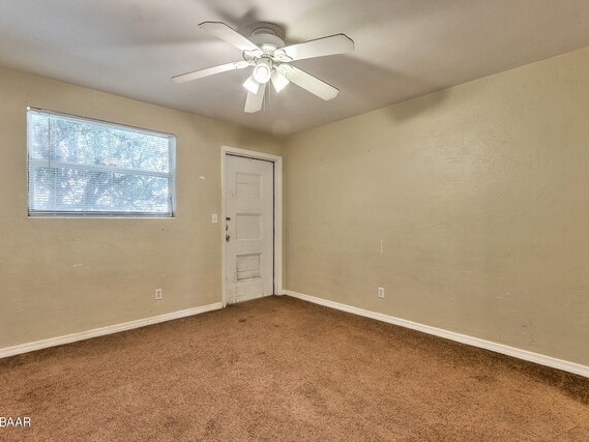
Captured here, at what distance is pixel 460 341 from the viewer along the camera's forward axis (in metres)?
2.82

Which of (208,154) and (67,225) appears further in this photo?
(208,154)

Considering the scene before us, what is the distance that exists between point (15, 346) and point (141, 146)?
6.88 ft

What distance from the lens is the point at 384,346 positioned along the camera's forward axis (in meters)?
2.70

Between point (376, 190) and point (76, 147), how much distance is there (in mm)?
3079

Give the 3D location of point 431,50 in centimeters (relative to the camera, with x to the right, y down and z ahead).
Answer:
(99, -125, 222)

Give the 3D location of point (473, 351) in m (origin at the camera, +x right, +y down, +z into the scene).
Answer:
(1.53, 1.12, 2.62)

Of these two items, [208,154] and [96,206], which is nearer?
[96,206]

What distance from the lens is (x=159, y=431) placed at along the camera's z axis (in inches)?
61.3

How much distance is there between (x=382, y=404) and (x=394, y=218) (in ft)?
6.28

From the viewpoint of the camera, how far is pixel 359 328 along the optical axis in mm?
3130

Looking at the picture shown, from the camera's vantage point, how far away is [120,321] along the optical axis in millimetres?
2929

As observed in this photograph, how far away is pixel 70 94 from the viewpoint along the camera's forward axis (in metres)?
2.62

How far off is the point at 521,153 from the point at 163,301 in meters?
3.67

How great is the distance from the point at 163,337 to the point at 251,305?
1271mm

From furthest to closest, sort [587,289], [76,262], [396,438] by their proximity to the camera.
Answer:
[76,262] > [587,289] > [396,438]

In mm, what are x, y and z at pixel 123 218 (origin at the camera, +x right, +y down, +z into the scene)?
(-1741, -21, 2946)

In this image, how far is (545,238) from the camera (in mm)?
2416

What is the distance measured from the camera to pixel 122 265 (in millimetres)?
2942

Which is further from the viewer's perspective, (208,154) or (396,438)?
(208,154)

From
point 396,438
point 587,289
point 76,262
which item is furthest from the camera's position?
point 76,262

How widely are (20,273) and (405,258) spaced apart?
355cm

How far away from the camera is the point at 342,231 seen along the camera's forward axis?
3.77 metres
